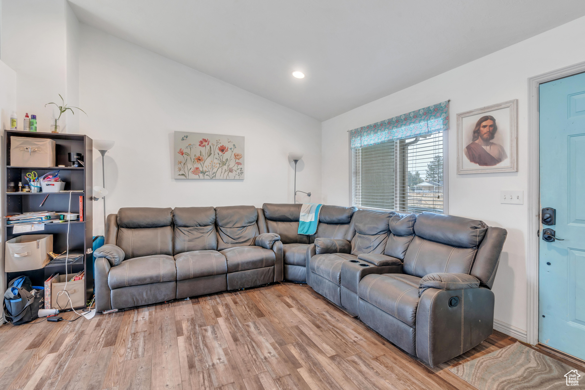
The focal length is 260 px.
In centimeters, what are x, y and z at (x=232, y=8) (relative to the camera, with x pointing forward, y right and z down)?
(249, -56, -176)

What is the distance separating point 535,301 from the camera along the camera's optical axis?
2.11 m

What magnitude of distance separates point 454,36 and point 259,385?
3.03 m

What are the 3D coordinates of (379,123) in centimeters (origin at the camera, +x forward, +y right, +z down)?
(356, 117, -97)

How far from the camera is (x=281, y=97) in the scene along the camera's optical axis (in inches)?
166

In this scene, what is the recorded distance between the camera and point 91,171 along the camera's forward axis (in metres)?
3.06

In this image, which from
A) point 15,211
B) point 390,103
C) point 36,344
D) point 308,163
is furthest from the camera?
point 308,163

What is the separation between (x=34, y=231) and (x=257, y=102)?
324 cm

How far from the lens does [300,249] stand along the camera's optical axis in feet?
11.4

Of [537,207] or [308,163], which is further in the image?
[308,163]

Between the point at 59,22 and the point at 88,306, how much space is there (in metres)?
3.02

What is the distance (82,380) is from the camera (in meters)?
1.69

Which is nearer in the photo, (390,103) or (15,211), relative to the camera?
(15,211)

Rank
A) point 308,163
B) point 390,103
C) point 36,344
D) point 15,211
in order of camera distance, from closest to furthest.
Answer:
point 36,344
point 15,211
point 390,103
point 308,163

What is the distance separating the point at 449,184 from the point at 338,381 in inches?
84.5

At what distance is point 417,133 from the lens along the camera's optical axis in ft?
10.00

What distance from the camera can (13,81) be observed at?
8.59ft

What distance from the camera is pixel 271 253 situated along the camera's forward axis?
3.35 metres

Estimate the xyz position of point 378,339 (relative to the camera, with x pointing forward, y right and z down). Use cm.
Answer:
(217, 71, 119)

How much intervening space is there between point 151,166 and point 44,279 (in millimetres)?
1699

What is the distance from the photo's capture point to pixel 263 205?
4.08m

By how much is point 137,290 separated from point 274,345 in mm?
1572

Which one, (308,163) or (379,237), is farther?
(308,163)
